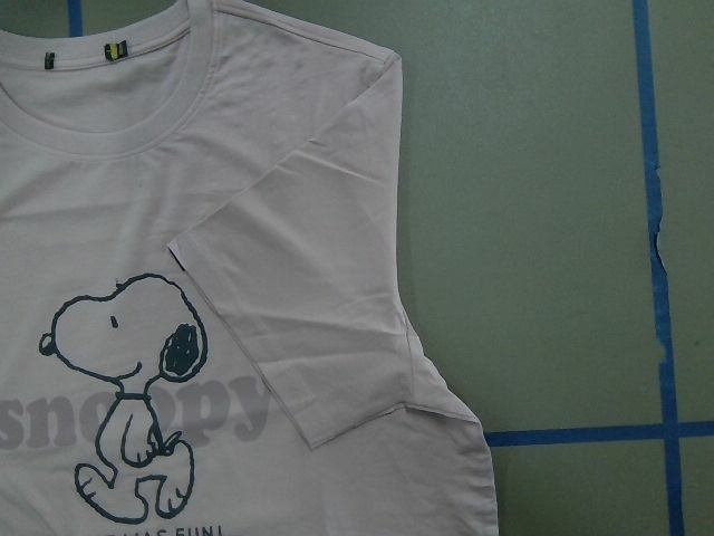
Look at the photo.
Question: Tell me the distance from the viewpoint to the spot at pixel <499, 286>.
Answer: roughly 13.9 inches

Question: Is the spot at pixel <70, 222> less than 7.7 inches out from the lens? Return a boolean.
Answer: false

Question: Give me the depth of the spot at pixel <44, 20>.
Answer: roughly 14.9 inches

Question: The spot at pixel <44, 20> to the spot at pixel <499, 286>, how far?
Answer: roughly 15.0 inches

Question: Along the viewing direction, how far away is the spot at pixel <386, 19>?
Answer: roughly 14.3 inches

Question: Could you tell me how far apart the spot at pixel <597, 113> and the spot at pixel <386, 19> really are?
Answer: roughly 6.3 inches

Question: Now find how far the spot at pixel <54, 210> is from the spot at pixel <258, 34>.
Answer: roughly 7.6 inches

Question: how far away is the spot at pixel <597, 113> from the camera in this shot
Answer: roughly 13.9 inches

